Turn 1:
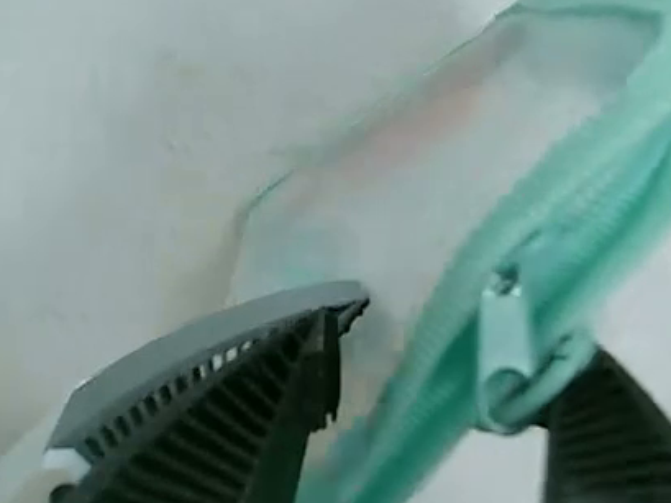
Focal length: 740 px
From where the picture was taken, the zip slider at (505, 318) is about 10.9 centimetres away.
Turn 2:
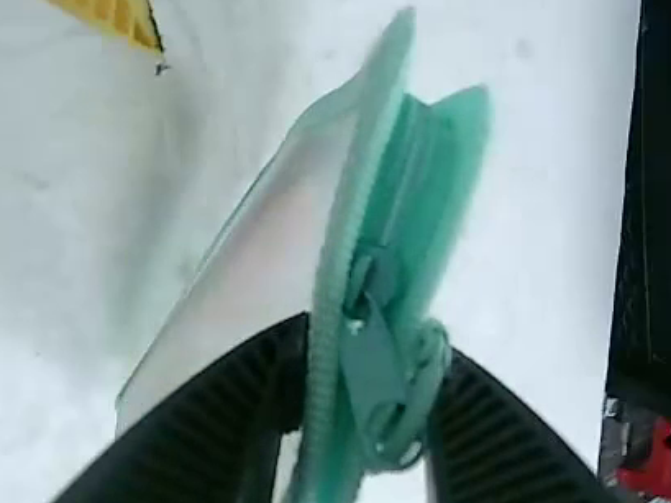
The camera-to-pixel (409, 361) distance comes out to 12.4 centimetres.
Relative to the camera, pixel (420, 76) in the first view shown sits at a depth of 31.5 centimetres.
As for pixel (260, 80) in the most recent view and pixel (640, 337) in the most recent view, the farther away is pixel (640, 337) in the most recent view.
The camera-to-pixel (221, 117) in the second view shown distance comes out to 33.5 centimetres.
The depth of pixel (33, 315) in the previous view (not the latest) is 35.3 centimetres.
